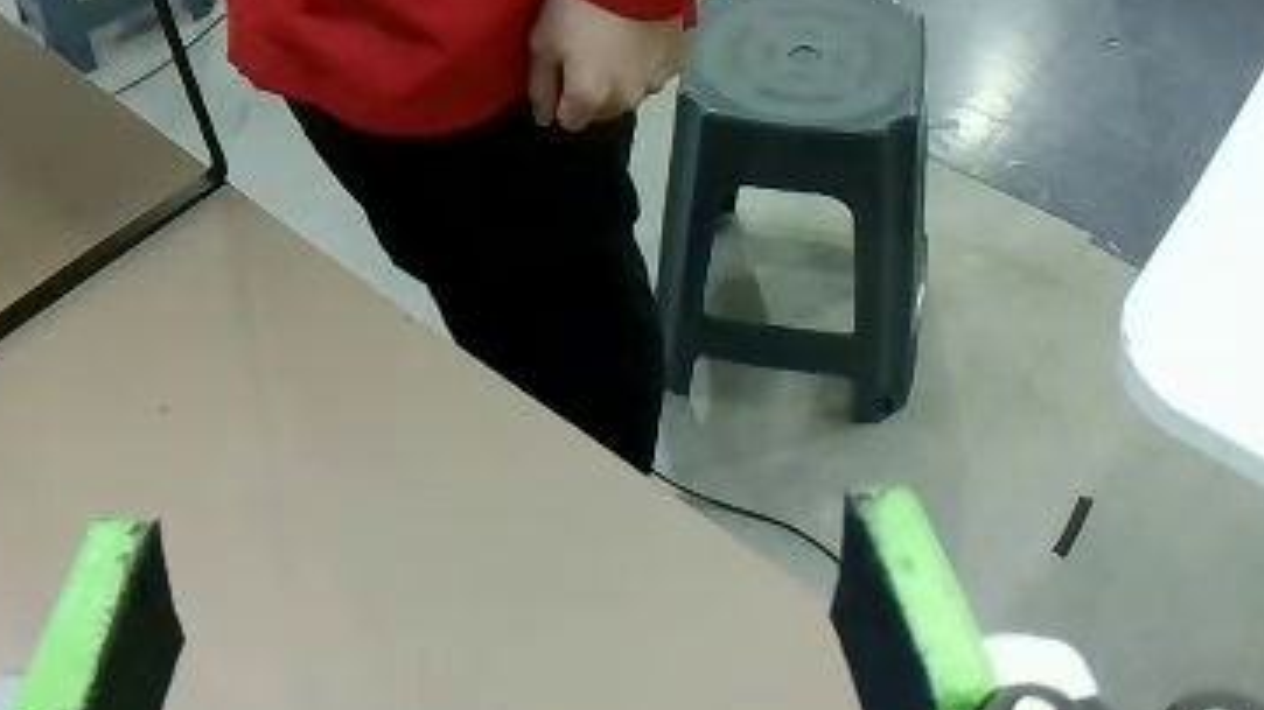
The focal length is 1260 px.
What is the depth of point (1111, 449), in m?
1.29
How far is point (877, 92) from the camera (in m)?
1.26
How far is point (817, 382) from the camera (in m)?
1.45
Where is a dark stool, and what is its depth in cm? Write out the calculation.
Pixel: (807, 92)
Opposite edges: (670, 184), (927, 213)
Size in the image = √((927 - 670)² + (213 - 184)²) = 259 px
True size ≈ 28.6 cm
Distance from the camera = focal length × true size / size in the image = 1260 × 28.6 / 259 = 139.1 cm
